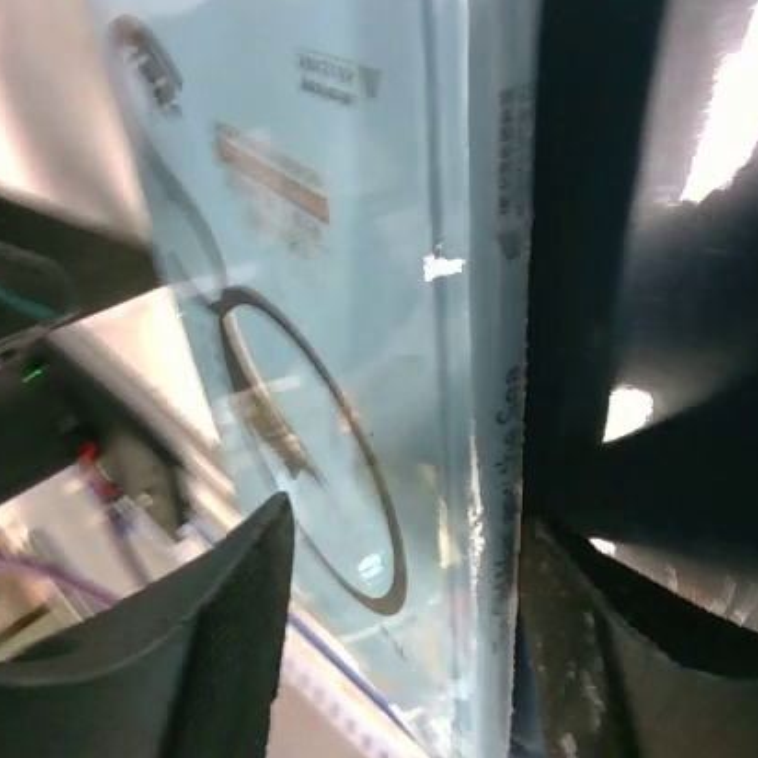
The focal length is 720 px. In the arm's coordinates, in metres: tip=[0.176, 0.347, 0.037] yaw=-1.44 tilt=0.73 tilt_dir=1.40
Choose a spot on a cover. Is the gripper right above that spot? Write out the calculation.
Cover: pixel (330, 120)
Going straight down, the gripper lands at: (404, 508)
Offset right in the picture ≈ -0.006 m
Offset up in the picture ≈ 0.078 m
Picture right, in the arm's axes = (cos(yaw), sin(yaw)) = (cos(-1.44), sin(-1.44)) = (0.130, -0.991)
Picture up, in the arm's axes = (-sin(yaw), cos(yaw)) = (0.991, 0.130)
Move = offset right × picture right + offset up × picture up = -0.006 × (0.130, -0.991) + 0.078 × (0.991, 0.130) = (0.077, 0.016) m
New position = tip + move = (0.176, 0.347) + (0.077, 0.016) = (0.253, 0.363) m
Length of the move = √(0.077² + 0.016²) = 0.079 m
Lined up (within 0.02 m)? 0.079 ≥ 0.02, so no
